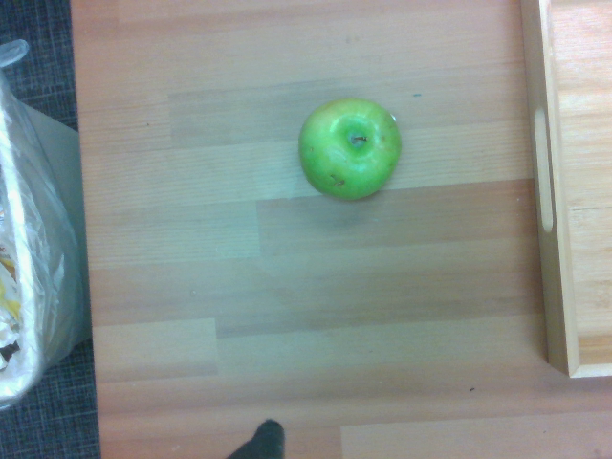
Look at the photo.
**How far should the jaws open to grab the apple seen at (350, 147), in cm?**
6.8 cm

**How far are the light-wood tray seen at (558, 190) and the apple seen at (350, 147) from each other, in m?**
0.136 m

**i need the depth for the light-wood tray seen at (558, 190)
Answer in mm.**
374 mm

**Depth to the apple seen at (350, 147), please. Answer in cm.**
37.7 cm

